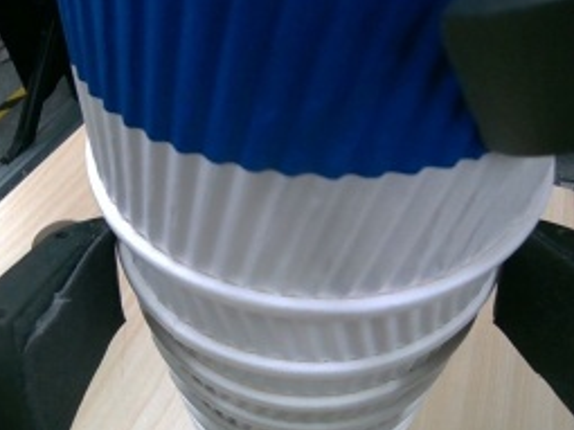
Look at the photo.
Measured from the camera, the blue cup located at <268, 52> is 41 millimetres away.
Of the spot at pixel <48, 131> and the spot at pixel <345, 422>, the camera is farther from the spot at pixel <48, 131>.
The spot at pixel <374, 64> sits 41 millimetres from the camera.
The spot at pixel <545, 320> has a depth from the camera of 84 millimetres.
